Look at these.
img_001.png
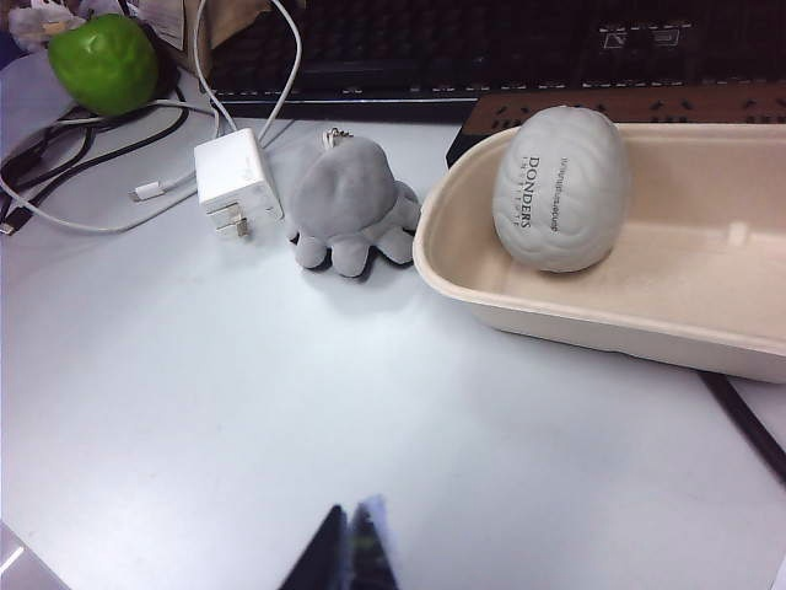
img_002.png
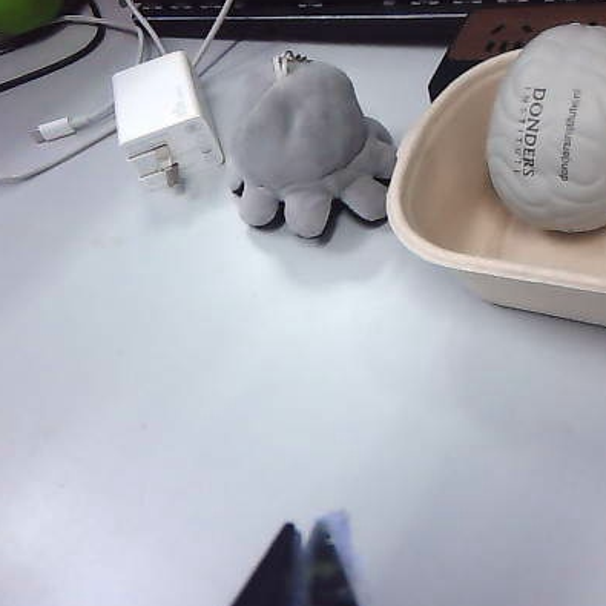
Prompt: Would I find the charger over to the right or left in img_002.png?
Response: Left.

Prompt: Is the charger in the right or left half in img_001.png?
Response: Left.

